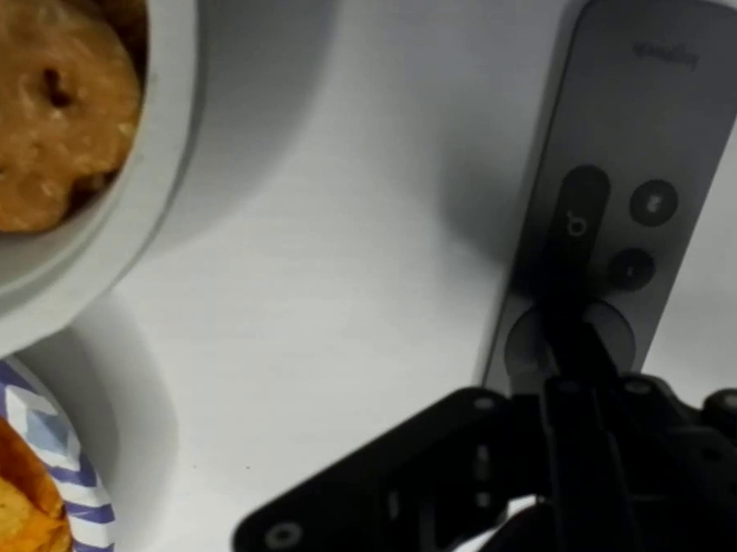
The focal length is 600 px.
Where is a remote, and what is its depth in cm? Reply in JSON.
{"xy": [659, 67], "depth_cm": 15.0}
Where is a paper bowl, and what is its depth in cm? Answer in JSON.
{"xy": [0, 379], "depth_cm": 15.1}
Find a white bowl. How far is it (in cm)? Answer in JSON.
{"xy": [15, 283], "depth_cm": 12.5}
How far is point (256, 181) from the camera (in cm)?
16.6
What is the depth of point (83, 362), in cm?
18.9
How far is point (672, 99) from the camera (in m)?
0.153
